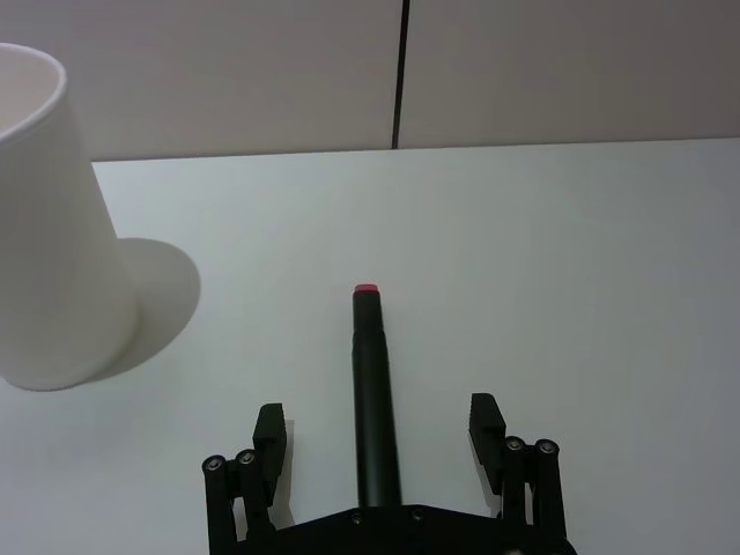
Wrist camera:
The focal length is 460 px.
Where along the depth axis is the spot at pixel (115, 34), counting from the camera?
26.0 centimetres.

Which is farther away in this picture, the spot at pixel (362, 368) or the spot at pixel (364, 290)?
The spot at pixel (364, 290).

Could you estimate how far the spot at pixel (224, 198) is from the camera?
29.1 centimetres.

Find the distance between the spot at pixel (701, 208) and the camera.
29.0 centimetres.

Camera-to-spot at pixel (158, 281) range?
24.5 centimetres.

